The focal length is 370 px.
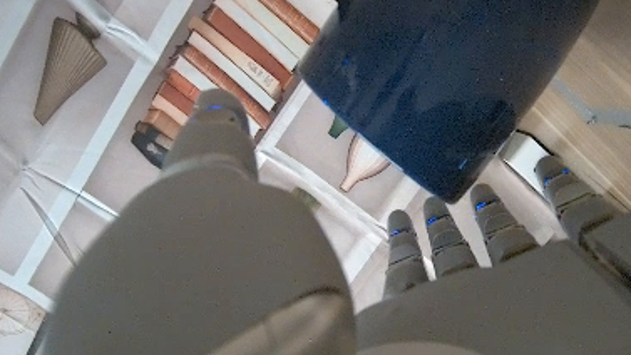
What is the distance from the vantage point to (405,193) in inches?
19.39

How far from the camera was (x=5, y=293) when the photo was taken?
1.980 feet

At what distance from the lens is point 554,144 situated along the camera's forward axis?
0.402 m

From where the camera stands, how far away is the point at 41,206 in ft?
1.863

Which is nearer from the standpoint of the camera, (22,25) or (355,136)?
(355,136)

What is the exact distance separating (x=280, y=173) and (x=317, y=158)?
0.052 m

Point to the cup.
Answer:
(469,15)

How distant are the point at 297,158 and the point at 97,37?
261mm

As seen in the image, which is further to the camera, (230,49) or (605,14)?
(230,49)

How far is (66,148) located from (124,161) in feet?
0.226

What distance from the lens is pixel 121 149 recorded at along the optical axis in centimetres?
53.7

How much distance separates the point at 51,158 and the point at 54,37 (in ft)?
0.445

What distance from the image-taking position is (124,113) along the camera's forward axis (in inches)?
20.69

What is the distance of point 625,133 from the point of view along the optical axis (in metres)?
0.230

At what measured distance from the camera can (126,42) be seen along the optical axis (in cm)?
50.2

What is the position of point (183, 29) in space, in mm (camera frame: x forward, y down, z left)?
(493, -163, 151)

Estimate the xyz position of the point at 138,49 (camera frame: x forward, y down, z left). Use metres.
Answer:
(0.504, -0.140, 0.203)

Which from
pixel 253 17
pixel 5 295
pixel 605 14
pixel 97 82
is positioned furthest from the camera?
pixel 5 295
